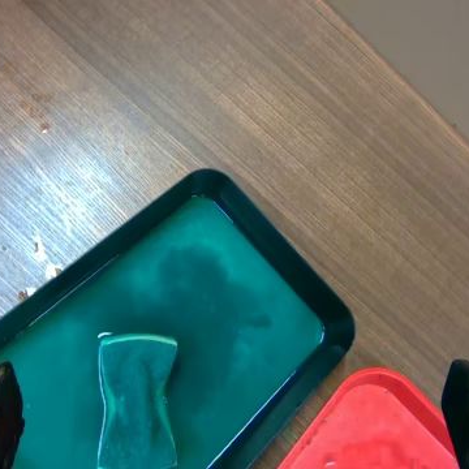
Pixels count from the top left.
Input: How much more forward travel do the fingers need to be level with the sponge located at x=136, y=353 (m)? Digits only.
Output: 0.162
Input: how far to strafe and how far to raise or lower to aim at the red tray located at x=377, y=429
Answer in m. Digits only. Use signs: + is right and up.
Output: (0.120, -0.230)
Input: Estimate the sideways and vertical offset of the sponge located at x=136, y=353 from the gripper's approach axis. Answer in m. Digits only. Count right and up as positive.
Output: (-0.070, -0.135)
